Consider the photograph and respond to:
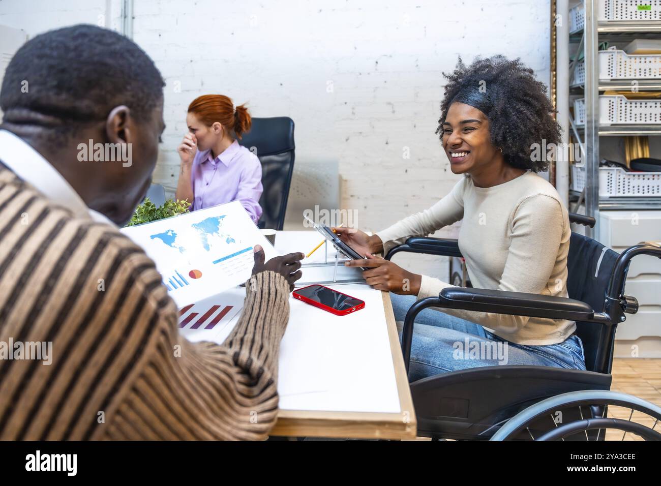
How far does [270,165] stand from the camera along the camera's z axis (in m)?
2.66

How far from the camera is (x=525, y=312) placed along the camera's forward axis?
107 centimetres

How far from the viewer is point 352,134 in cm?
324

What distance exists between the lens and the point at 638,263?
2.46 meters

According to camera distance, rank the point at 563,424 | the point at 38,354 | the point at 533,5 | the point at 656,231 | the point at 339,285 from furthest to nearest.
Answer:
1. the point at 533,5
2. the point at 656,231
3. the point at 339,285
4. the point at 563,424
5. the point at 38,354

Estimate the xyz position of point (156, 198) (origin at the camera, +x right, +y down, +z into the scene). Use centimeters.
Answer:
(-100, -26, 290)

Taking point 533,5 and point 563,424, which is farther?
point 533,5

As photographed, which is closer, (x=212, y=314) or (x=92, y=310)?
(x=92, y=310)

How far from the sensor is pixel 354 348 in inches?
35.2

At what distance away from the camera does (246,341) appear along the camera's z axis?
725 mm

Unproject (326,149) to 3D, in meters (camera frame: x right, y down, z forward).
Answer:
(-0.03, -0.61, 3.27)

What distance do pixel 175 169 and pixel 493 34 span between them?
7.18 ft

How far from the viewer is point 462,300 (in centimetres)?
108

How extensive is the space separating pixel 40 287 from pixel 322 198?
2.83 metres

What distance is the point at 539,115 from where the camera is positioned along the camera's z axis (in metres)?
1.48

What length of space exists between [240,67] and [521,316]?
2.59 meters

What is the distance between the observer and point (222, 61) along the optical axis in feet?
10.6

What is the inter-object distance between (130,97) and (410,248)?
122cm

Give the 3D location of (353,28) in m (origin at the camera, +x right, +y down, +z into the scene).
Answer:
(0.14, -1.33, 3.13)

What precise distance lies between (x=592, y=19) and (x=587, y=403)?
7.61 ft

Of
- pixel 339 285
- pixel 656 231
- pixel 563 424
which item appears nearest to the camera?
pixel 563 424

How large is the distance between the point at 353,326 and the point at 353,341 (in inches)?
3.3

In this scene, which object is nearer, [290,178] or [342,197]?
[290,178]
